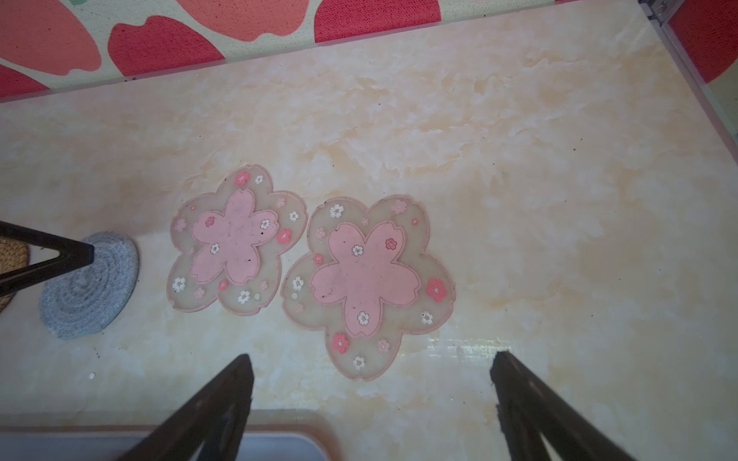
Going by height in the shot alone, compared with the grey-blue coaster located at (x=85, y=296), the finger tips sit lower.
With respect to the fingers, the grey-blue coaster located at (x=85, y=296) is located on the left.
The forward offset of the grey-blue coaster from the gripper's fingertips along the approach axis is 6 inches.
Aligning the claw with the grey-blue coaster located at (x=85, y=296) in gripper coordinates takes 12 inches left and 4 inches down.
